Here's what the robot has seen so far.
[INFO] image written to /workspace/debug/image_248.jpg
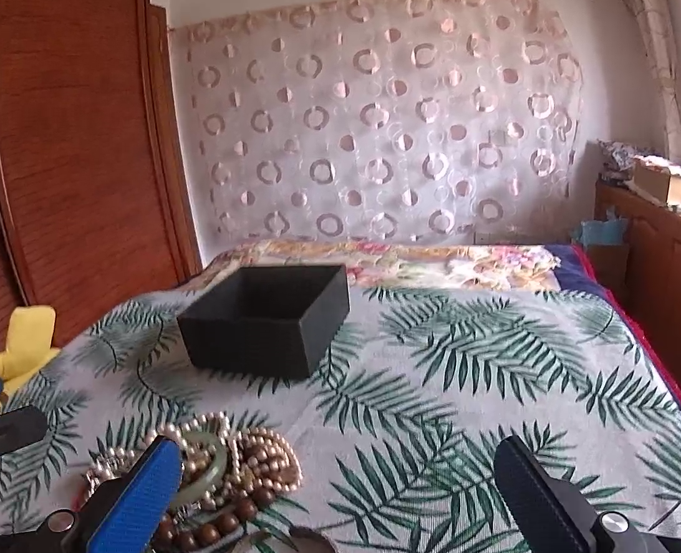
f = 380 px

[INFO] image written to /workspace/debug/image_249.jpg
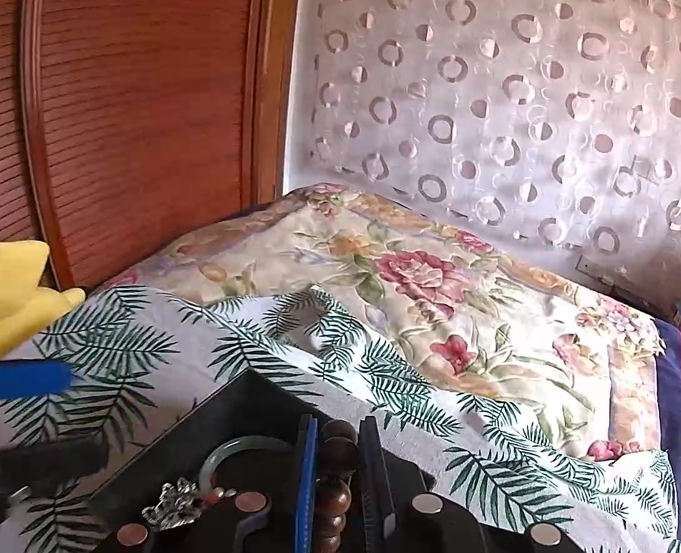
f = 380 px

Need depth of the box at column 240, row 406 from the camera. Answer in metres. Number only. 0.22
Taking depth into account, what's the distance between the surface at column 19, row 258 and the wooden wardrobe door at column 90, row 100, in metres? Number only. 0.45
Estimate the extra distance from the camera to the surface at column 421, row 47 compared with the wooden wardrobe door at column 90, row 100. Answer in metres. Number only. 0.97
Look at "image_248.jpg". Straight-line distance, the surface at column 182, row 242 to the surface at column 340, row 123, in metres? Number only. 1.13
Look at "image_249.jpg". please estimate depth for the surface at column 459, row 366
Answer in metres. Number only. 0.73
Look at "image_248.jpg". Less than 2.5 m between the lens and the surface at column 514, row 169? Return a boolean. True
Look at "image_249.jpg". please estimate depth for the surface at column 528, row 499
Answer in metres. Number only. 0.21
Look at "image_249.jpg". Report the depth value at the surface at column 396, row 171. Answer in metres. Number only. 2.01
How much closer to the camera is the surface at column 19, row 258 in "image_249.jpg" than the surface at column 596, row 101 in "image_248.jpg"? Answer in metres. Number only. 1.24
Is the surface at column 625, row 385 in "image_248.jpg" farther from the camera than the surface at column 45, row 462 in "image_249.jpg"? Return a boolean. True
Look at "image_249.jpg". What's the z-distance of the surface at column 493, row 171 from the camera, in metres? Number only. 1.76
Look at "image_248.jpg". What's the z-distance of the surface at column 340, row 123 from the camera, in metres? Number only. 2.07
